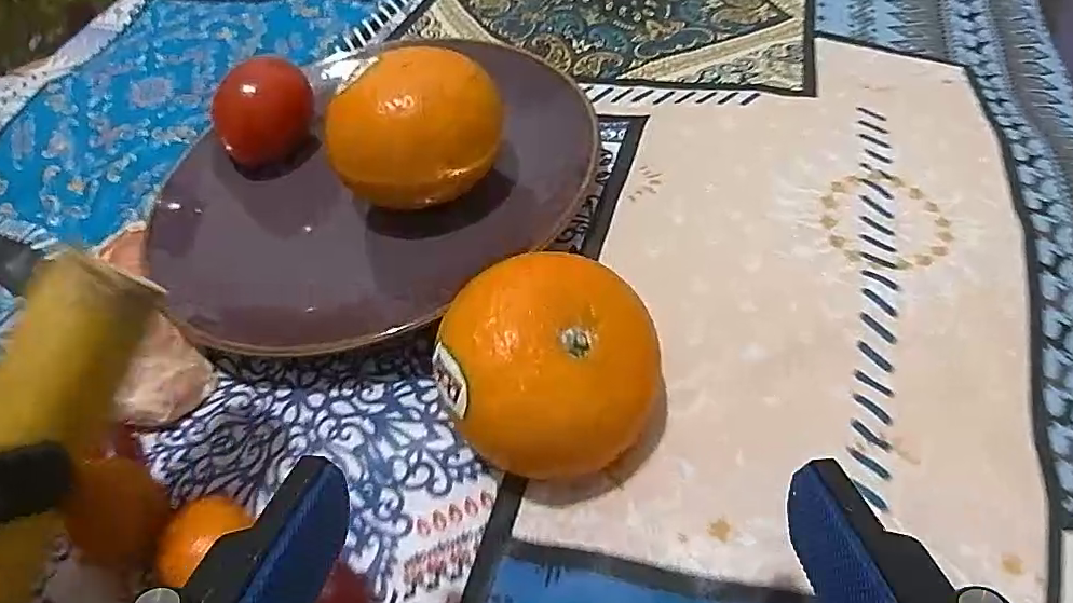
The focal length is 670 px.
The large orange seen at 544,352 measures 2.3 inches across.
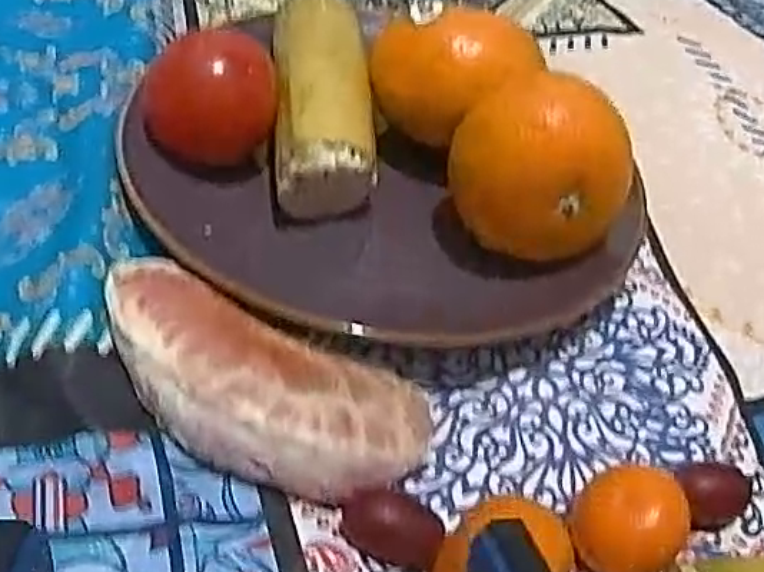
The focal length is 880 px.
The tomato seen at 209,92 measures 1.9 inches across.
